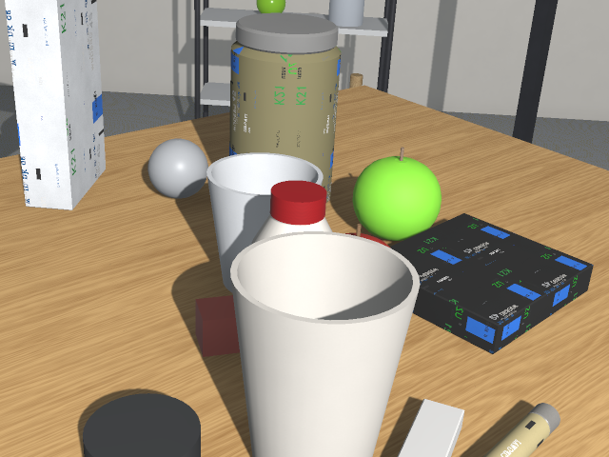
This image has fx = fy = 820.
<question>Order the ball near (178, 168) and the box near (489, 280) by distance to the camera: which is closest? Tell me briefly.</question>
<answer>Should be the box.</answer>
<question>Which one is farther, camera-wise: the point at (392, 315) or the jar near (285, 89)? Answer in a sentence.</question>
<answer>The farther one is the jar near (285, 89).</answer>
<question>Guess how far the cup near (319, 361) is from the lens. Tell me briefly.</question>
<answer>0.339 m from the camera.</answer>
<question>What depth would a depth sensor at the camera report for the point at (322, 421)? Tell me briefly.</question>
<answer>About 0.357 m.</answer>
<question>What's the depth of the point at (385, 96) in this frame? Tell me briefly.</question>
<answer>Maybe 0.981 m.</answer>
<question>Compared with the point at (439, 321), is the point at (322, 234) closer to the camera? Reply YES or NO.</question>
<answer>YES</answer>
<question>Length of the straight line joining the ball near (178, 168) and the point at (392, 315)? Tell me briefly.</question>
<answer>Estimated: 0.352 m.</answer>
